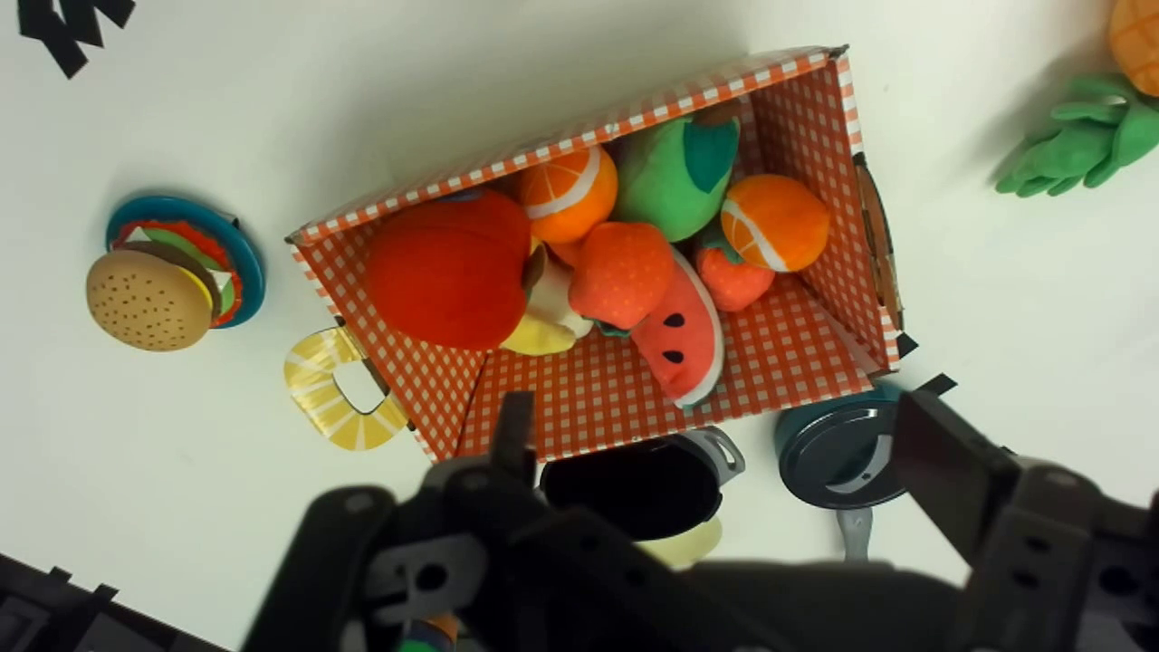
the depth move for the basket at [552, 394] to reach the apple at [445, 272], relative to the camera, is closer
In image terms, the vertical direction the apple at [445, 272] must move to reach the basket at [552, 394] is down.
